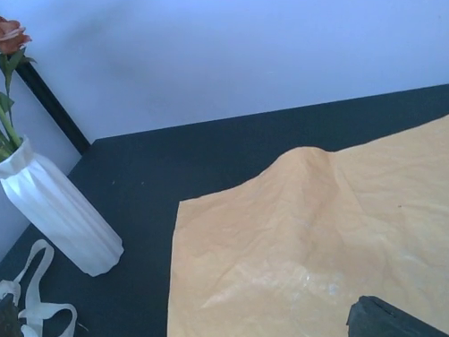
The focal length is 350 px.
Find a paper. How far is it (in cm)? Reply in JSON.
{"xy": [276, 253], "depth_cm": 42.8}
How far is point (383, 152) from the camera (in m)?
0.486
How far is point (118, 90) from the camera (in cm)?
80.4
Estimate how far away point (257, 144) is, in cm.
62.7
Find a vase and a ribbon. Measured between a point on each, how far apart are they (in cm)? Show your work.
Vase: at (41, 192), depth ≈ 46.5 cm
Ribbon: at (38, 311), depth ≈ 56.0 cm
Gap in the image plane ≈ 19.5 cm
Depth gap = 56.0 - 46.5 = 9.5 cm
Distance = √(gap in the image plane² + depth gap²) = √(19.5² + 9.5²) = 21.7 cm
